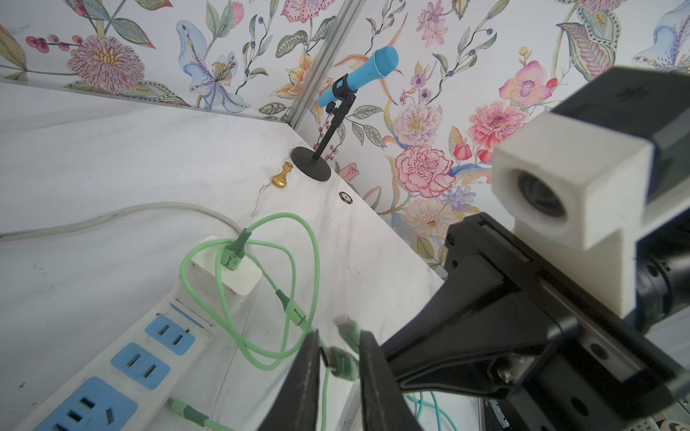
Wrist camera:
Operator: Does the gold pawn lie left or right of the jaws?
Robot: left
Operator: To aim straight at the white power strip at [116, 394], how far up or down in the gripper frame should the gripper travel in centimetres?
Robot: down: 7.4 cm
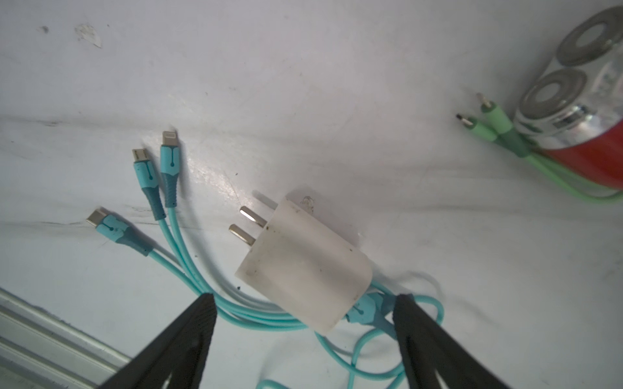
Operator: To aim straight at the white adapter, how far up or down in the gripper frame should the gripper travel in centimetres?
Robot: up: 0.2 cm
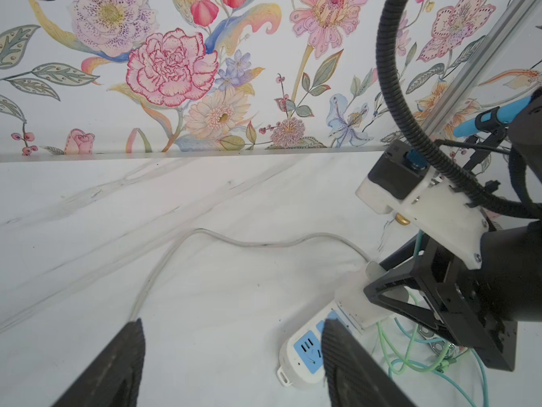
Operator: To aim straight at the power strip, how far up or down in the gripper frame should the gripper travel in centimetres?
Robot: down: 22.5 cm
